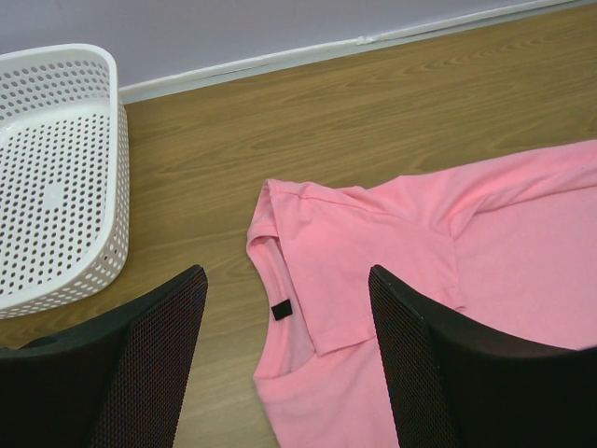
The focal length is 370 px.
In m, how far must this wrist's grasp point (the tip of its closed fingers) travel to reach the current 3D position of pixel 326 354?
0.239

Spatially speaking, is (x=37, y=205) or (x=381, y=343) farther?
(x=37, y=205)

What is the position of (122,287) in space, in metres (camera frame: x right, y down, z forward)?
(-0.200, 0.066, 0.406)

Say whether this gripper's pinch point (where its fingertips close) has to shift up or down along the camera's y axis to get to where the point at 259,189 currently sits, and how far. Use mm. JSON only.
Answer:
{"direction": "up", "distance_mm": 65}

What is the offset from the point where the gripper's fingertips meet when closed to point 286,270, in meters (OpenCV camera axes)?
(-0.010, 0.029, 0.252)

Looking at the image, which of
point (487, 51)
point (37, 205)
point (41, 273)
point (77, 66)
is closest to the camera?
point (41, 273)

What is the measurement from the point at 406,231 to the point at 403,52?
32.4 centimetres

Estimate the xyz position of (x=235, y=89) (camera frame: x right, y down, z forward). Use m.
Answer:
(-0.099, -0.211, 0.548)

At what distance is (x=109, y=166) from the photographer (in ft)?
1.240

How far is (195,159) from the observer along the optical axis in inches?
19.19

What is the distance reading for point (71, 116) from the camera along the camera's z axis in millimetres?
528

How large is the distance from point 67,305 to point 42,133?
276 millimetres

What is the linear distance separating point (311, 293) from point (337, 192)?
0.422 feet

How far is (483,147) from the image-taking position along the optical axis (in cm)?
47.7

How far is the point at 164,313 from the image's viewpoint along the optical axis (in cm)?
10.6

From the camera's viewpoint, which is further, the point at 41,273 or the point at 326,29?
the point at 326,29

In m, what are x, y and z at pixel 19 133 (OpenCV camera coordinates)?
(-0.404, -0.138, 0.517)

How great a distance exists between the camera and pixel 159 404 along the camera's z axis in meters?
0.103

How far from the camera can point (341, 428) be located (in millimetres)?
330

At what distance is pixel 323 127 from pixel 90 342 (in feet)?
1.527

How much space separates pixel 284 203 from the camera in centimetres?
42.0

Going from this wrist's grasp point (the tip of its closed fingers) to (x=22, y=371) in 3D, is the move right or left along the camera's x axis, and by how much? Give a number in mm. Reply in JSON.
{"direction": "left", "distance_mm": 35}

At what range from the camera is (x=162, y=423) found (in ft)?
0.346

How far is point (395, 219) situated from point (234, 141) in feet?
0.790

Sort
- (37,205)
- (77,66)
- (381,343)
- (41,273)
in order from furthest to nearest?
1. (77,66)
2. (37,205)
3. (41,273)
4. (381,343)

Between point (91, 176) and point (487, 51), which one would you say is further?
point (487, 51)

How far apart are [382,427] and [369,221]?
21.1cm
